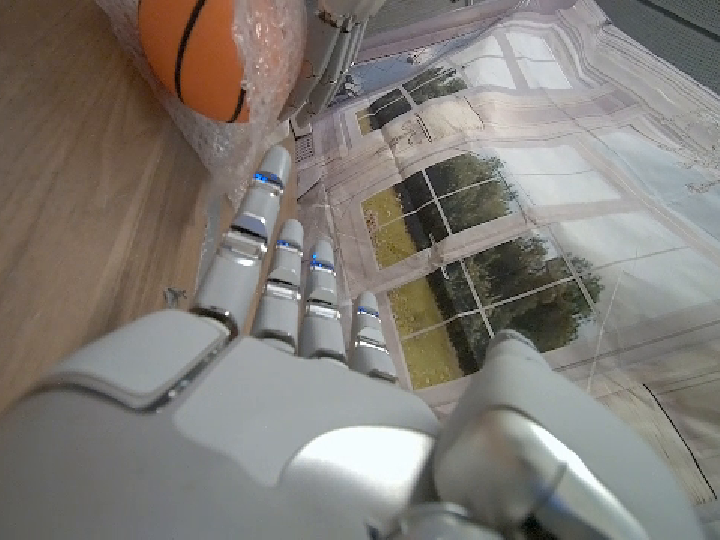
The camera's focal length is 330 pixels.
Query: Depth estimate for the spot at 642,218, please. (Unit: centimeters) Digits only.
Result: 50.7
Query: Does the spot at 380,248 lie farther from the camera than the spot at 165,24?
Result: Yep
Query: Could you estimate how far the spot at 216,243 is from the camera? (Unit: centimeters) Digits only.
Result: 30.5
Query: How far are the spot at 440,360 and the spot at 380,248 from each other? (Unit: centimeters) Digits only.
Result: 20.4
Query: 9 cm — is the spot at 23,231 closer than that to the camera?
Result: Nope
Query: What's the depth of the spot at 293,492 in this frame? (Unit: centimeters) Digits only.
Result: 5.0
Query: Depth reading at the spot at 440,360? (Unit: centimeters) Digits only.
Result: 46.3
